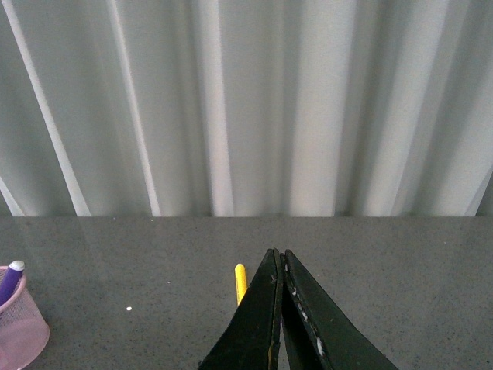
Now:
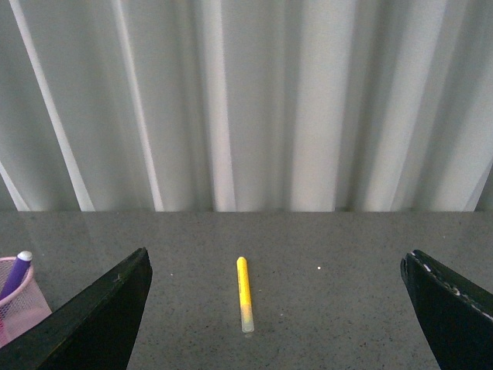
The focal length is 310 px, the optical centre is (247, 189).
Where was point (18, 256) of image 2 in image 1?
[10, 266]
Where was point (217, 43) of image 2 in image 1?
[215, 47]
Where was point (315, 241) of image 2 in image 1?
[315, 247]
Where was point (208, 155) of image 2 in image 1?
[206, 159]
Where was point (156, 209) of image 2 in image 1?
[154, 214]
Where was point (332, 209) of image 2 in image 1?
[331, 214]
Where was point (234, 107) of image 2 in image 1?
[232, 111]
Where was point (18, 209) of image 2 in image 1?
[13, 215]
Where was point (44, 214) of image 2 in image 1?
[39, 219]
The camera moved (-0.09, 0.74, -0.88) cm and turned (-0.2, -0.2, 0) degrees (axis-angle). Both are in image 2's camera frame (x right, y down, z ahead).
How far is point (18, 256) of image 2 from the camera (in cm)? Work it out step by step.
In image 1: (10, 266)
Lens distortion: small
Without the rotation = (10, 266) rotated by (0.2, 0.2, 0) degrees = (12, 265)
Disparity in y = 265 - 256 = 9 px, too small to triangulate
Estimated depth: about 35.5 cm
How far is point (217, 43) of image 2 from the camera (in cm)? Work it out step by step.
In image 1: (215, 47)
Lens distortion: small
Without the rotation = (215, 47) rotated by (0.2, 0.2, 0) degrees = (216, 46)
Disparity in y = 46 - 43 = 3 px, too small to triangulate
Estimated depth: about 48.6 cm
